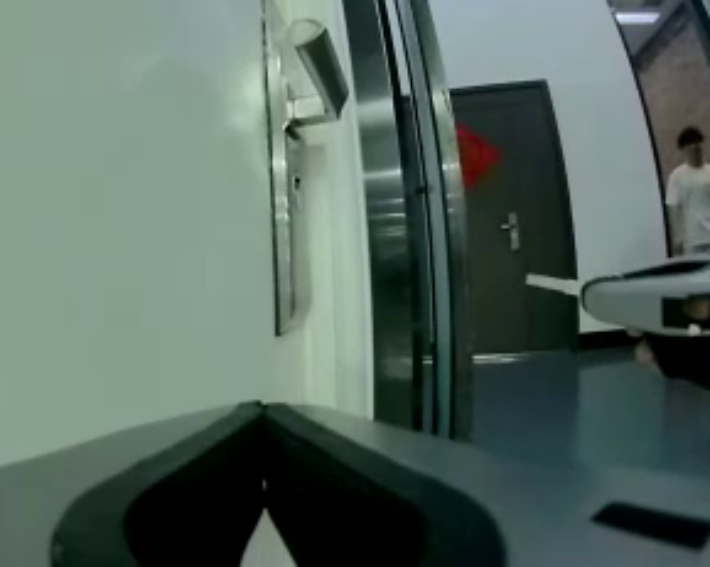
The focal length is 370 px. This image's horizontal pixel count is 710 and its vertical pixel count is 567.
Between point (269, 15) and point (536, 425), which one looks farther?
point (536, 425)

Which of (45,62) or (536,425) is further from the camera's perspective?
(536,425)

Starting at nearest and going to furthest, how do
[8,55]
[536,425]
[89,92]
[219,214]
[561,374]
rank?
[8,55]
[89,92]
[219,214]
[536,425]
[561,374]

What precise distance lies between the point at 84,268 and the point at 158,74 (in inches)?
4.28

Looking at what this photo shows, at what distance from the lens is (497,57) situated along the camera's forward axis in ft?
10.082

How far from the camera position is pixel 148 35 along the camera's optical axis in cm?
13.7

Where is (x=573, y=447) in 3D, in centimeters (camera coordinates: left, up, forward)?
(-115.5, -86.9, 187.9)

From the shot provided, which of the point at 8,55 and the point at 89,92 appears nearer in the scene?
the point at 8,55

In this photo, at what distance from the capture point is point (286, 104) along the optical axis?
1.015 ft

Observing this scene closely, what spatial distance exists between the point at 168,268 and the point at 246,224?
0.097 meters

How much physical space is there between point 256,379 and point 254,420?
0.172 metres

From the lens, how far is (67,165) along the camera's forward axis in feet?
0.325

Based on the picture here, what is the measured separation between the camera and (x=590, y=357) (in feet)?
10.357

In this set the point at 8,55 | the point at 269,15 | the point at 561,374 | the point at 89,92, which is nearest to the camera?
the point at 8,55

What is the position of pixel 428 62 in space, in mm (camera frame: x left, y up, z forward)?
(-171, 444, 693)

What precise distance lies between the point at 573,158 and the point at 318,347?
11.703 ft

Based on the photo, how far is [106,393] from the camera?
12.2 cm

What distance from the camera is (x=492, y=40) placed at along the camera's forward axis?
3059 millimetres

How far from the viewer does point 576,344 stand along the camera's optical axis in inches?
128.14

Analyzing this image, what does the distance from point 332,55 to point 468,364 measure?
626mm

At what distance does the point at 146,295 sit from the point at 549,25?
4269 mm

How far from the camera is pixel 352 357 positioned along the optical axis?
1.414 ft

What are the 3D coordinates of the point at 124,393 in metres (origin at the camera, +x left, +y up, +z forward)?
(0.091, -0.049, 0.132)
